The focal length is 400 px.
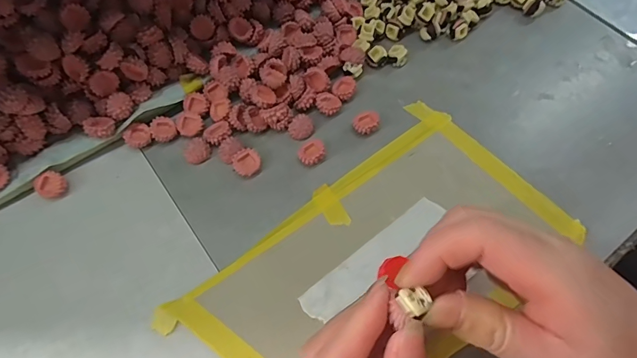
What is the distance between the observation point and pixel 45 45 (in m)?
0.273

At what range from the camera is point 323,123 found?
0.320 m

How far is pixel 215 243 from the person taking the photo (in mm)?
275

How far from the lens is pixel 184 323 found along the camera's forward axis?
0.248 meters

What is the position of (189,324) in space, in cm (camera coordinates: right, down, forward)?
(-7.9, 8.9, 24.7)

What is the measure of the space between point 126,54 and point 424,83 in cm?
23.4

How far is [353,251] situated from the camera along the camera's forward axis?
10.72 inches

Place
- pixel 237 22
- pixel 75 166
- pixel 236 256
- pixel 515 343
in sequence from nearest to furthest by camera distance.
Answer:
pixel 515 343
pixel 236 256
pixel 75 166
pixel 237 22

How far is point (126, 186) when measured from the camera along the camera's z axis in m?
0.296

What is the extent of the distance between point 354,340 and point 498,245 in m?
0.074

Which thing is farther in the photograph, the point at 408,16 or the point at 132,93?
the point at 408,16

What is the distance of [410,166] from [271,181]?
0.339 ft

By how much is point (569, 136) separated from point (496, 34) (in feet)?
0.368

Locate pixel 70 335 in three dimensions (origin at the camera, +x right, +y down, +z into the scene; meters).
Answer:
(-0.154, 0.097, 0.250)

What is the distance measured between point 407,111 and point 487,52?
0.318ft

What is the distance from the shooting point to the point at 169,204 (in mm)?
289

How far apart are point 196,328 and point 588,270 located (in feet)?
0.691

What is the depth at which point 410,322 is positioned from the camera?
7.01 inches

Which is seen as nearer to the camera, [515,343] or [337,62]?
[515,343]

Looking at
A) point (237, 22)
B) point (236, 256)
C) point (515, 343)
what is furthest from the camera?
point (237, 22)

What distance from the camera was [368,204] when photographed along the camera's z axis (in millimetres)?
285

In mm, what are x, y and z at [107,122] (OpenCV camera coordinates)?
(-155, -41, 296)
